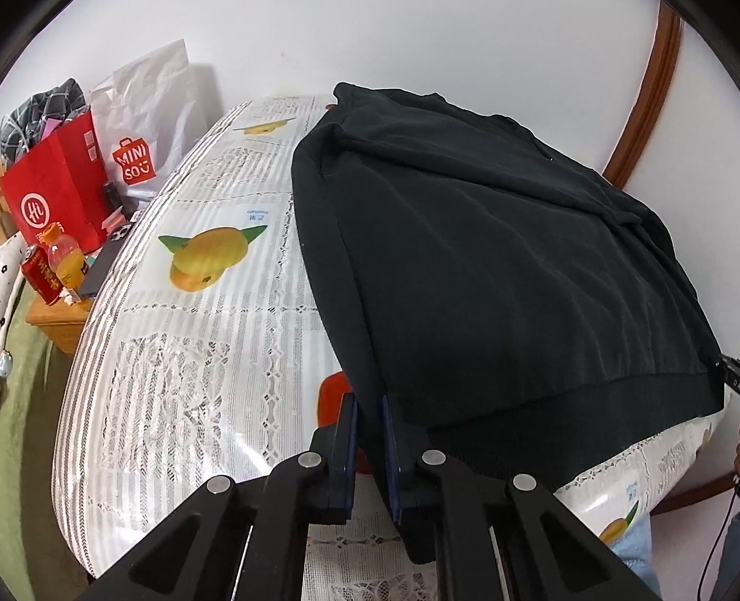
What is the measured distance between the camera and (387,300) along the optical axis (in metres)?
0.148

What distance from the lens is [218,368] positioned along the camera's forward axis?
0.412 ft

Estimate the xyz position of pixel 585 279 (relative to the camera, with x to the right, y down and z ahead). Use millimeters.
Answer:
(181, -21, 200)

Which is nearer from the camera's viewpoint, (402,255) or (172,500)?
(172,500)

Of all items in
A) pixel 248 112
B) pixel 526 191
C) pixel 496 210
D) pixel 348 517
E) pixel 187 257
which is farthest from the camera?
pixel 248 112

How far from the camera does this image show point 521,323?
0.501ft

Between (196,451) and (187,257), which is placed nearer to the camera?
(196,451)

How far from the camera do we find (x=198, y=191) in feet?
0.707

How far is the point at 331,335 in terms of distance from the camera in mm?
129

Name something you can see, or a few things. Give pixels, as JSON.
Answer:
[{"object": "small wooden stand", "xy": [56, 315]}]

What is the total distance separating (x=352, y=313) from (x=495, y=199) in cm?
19.6

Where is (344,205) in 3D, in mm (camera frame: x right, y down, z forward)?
(-17, -65, 191)

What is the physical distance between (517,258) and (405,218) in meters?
0.084

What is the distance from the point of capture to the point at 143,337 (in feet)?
0.418

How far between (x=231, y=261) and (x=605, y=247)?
365 millimetres

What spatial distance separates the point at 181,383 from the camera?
0.384ft

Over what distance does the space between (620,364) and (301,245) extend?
9.24 inches

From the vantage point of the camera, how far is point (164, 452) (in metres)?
0.095
